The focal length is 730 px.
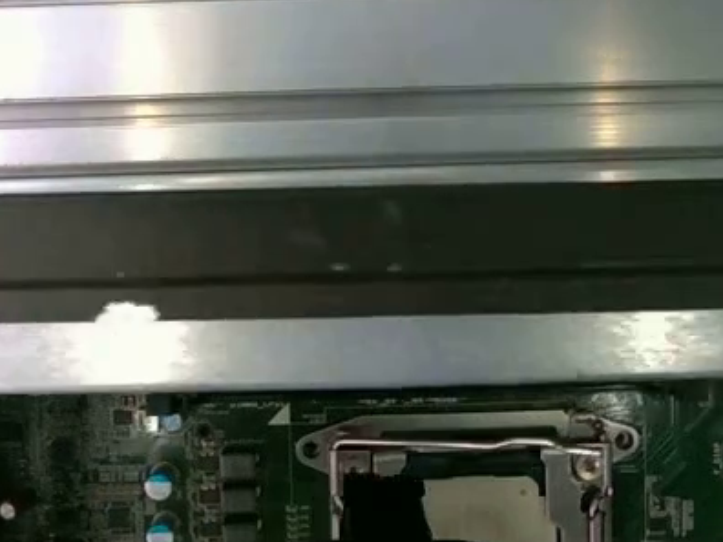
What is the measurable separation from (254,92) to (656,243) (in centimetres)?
18.9

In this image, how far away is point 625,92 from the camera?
24.1 centimetres

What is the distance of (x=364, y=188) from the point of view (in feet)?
0.22

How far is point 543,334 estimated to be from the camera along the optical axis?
2.67 inches

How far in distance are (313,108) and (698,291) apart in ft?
0.61

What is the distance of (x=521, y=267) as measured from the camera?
0.07m

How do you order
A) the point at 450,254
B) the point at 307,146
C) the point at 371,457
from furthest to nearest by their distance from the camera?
the point at 307,146 > the point at 371,457 > the point at 450,254

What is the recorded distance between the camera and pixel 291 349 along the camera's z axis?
67 millimetres

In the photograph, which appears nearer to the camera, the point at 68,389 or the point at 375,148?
the point at 68,389

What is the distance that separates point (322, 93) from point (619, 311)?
18.5cm

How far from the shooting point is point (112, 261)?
0.06m

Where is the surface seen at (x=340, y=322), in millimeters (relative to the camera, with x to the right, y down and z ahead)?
(-2, 5, 67)

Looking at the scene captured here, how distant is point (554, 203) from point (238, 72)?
0.19 metres

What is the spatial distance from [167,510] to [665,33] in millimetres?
220

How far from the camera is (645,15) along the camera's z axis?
23.8 centimetres

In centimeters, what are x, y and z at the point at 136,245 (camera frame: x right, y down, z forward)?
(-2.0, -0.2, 6.4)

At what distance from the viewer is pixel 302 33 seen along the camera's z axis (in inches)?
9.25

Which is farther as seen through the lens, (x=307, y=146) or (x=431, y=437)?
(x=307, y=146)

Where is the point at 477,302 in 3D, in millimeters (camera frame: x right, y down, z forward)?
(11, 3, 67)

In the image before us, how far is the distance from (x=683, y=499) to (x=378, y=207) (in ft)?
0.66

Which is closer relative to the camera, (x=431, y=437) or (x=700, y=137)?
(x=431, y=437)

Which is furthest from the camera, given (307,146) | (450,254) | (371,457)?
(307,146)

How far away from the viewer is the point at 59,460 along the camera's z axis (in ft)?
0.71
